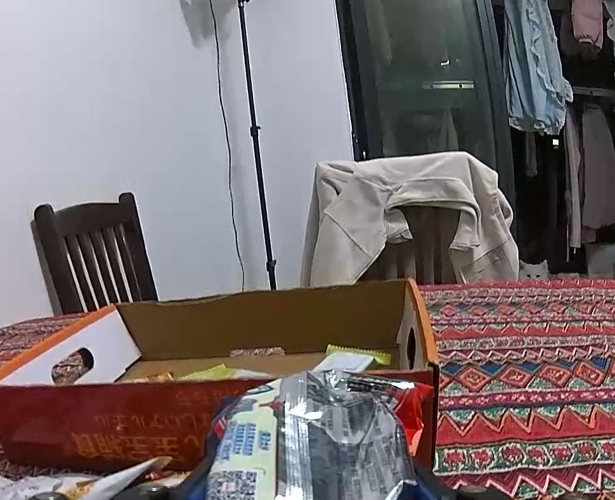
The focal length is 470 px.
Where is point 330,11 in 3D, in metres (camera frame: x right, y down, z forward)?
(0.096, -1.078, 1.910)

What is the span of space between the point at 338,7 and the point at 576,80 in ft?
5.734

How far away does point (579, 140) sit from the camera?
282.8cm

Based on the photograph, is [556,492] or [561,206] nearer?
[556,492]

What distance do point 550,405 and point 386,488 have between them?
0.268 metres

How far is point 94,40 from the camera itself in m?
1.182

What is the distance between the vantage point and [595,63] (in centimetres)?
243.3

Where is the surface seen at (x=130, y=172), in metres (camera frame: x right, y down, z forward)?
(-0.519, -0.251, 1.334)

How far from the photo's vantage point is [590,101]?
2816 millimetres

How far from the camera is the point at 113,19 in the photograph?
1275mm

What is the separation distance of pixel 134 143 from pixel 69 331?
1.076m

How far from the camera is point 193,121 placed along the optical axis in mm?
1729

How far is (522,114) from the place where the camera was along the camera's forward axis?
2394 millimetres

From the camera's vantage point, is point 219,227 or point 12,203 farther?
point 219,227

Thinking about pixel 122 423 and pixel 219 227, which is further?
pixel 219 227

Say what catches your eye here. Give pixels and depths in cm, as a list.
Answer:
- silver foil snack pack (331, 469): 10.5 cm

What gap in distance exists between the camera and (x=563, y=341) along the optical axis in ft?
1.418

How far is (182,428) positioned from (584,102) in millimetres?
3457
